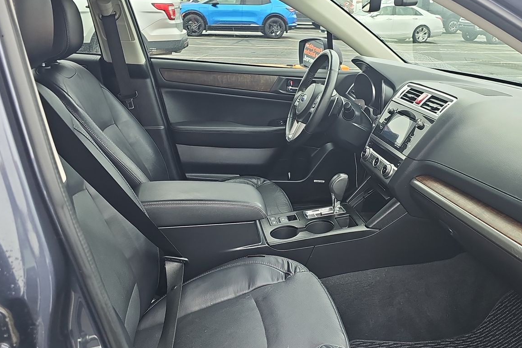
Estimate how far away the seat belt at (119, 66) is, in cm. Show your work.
Endpoints: (107, 14), (132, 109)
Physical size ≈ 38.3 cm
Size in the image = √((132 − 107)² + (109 − 14)²) = 98 px
Focal length ≈ 480 px
Depth = focal length × physical size / size in the image = 480 × 38.3 / 98 = 187.6 cm
